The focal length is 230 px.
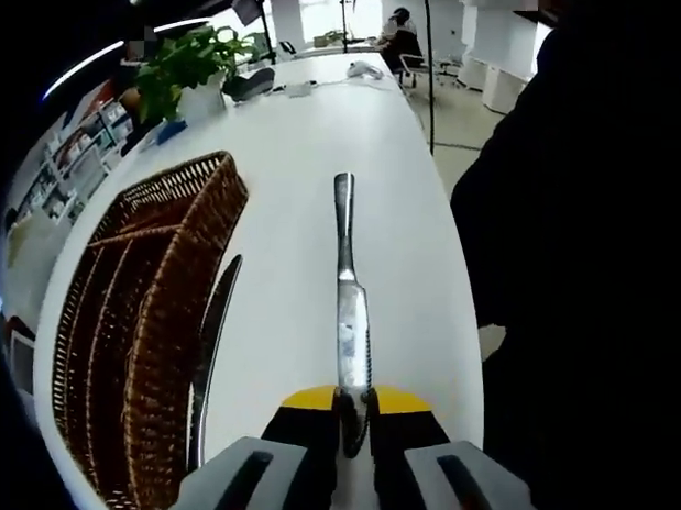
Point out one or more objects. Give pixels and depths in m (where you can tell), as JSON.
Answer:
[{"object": "table", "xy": [312, 154], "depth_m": 0.257}, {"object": "person wore dark clothing", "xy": [588, 264]}]

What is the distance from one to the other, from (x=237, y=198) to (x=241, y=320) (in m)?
0.116

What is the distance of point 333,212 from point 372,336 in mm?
108

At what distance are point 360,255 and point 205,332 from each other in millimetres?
128

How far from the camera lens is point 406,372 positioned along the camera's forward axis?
117 millimetres

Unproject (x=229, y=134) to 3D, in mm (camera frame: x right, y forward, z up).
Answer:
(-208, 355, 226)

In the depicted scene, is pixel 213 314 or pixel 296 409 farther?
pixel 213 314

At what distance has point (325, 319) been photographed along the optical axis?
0.462 ft

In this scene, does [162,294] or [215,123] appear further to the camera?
[215,123]

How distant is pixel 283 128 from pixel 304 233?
0.241 metres

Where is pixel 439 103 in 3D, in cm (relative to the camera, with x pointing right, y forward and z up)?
(112.9, 218.0, 185.8)

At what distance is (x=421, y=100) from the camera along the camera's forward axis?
2.233m

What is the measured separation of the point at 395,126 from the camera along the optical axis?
0.287 meters

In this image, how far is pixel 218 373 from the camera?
125 mm

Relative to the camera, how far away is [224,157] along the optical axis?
180 mm

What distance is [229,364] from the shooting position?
12.8cm

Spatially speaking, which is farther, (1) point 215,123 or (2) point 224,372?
(1) point 215,123

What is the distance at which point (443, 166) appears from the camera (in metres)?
1.398
